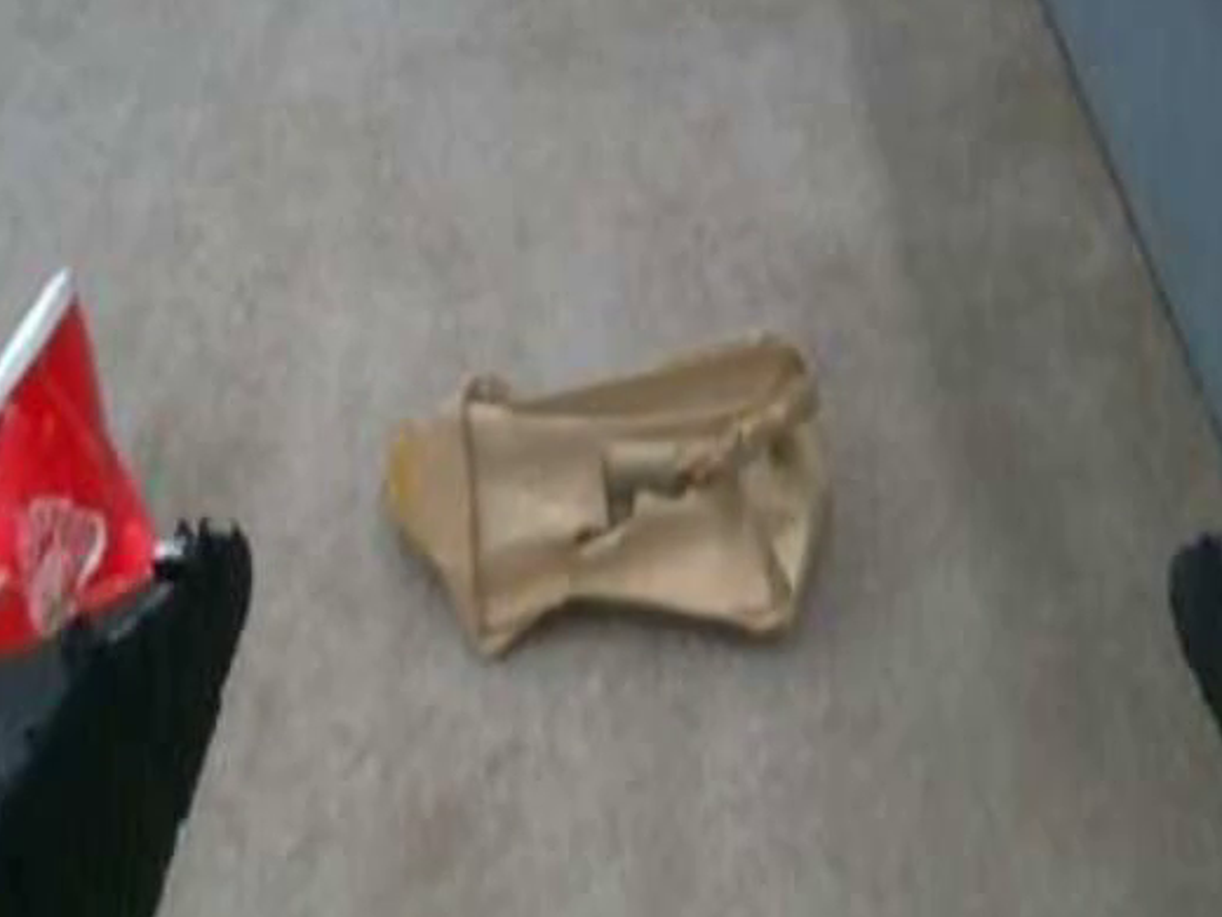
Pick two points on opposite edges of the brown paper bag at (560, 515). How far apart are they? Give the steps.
Actual span ~ 16.3 cm
Edge pixels: (408, 538), (826, 475)
Apparent span = sqrt((826 - 408)**2 + (538 - 475)**2) = 423 px
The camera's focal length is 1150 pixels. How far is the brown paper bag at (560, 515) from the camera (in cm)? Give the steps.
Depth = focal length * actual span / apparent span = 1150 * 16.3 / 423 = 44.3 cm
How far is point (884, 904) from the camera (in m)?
0.383
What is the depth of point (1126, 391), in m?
0.505
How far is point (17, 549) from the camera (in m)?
0.420
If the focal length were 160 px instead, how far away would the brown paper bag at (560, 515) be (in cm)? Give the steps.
Depth = focal length * actual span / apparent span = 160 * 16.3 / 423 = 6.2 cm
